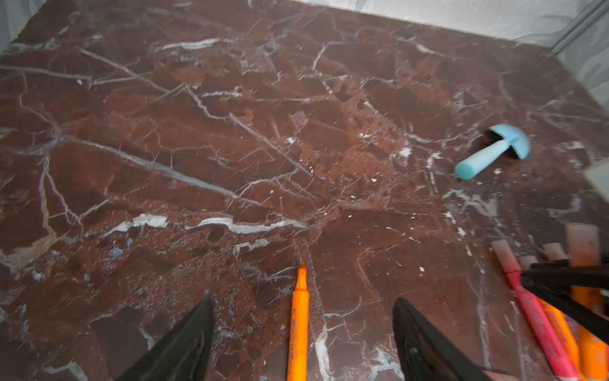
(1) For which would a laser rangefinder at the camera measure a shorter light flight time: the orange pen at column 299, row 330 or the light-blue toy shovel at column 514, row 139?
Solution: The orange pen
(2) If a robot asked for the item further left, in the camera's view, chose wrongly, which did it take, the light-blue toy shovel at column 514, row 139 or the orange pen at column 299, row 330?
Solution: The light-blue toy shovel
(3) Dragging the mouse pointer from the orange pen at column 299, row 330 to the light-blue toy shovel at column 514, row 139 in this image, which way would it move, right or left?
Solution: Right
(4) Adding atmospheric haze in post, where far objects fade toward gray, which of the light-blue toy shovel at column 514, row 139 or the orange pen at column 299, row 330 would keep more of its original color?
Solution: The orange pen
